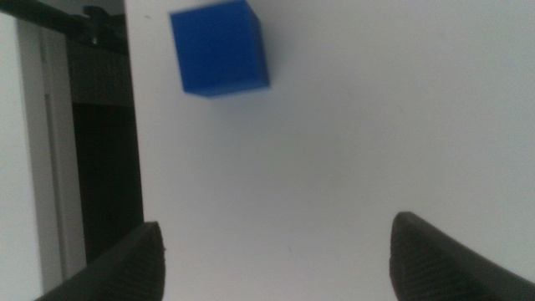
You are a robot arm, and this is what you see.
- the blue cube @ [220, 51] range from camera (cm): 23.2
